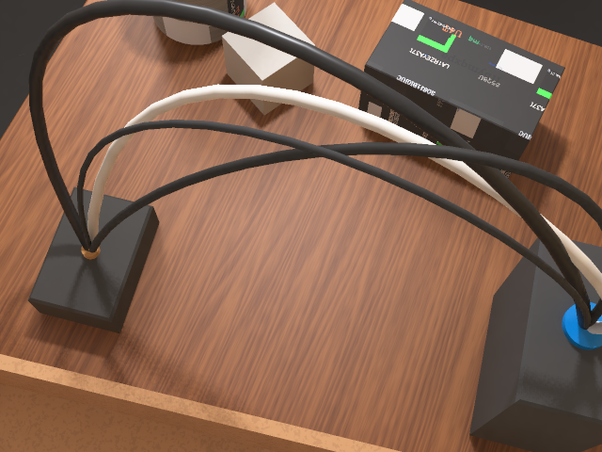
How far into the scene is the box at (462, 80), counting from the camera in millimetres? A rough figure will do. Format: JSON
Answer:
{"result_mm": 586}
What's the camera's distance to point (213, 83) in millimetres? A rough figure will do. Format: JSON
Answer:
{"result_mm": 673}
How much distance separates the camera from point (457, 53) in millimetres? A rough figure will do. Format: JSON
Answer:
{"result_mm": 595}
Tell me the distance from the viewpoint to the cube at (265, 59). Use millimetres. A rough figure will do. Format: JSON
Answer:
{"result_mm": 621}
I want the depth gap: how far behind point (475, 217) is point (261, 396) in millimetres? A rough figure will do. Format: JSON
Answer:
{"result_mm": 255}
